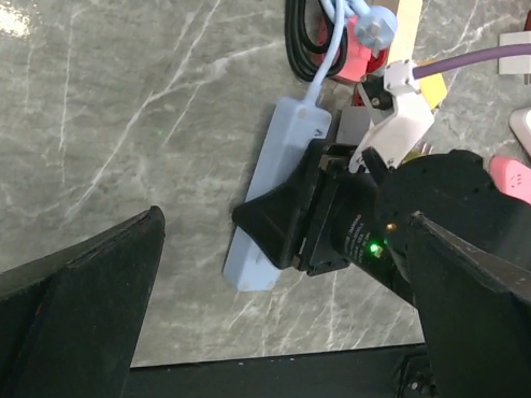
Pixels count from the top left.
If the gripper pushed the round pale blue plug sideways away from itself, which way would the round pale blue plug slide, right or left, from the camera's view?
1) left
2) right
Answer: 2
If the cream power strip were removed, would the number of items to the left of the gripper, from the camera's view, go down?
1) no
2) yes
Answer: 1
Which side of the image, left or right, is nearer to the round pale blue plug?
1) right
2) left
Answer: 1
